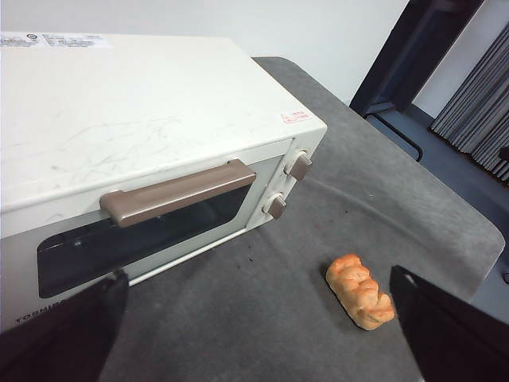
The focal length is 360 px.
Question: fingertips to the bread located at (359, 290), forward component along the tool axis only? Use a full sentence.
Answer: The forward distance from the fingertips along the approach axis to the bread located at (359, 290) is 12.0 inches.

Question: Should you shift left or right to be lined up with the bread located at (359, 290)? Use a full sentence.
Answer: To center on the bread located at (359, 290), the arm must translate right.

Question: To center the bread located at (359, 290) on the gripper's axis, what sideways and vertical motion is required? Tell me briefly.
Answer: Move 5.2 inches to the right and 8.9 inches down.

